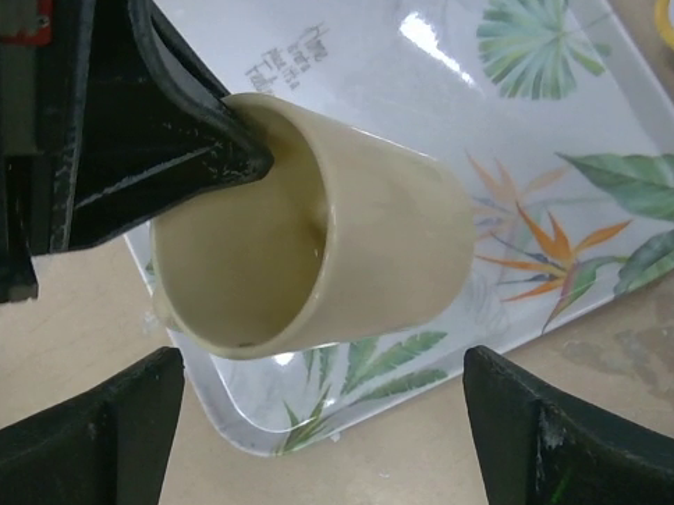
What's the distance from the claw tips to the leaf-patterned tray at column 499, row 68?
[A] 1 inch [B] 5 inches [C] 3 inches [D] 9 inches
D
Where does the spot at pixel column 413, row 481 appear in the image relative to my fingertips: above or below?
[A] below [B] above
A
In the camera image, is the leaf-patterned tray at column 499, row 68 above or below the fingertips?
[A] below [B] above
B
